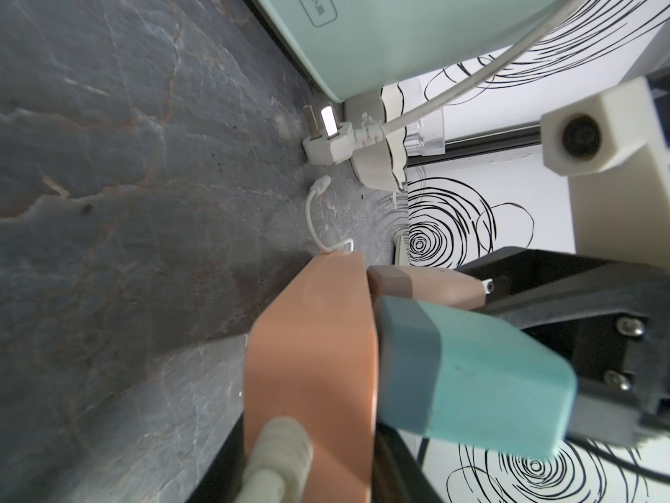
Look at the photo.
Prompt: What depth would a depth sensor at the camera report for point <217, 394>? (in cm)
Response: Approx. 12.0 centimeters

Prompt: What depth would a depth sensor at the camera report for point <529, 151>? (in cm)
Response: Approx. 70.6 centimeters

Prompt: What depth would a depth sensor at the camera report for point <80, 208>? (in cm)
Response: Approx. 7.5 centimeters

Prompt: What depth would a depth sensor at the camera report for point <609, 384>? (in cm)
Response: Approx. 12.2 centimeters

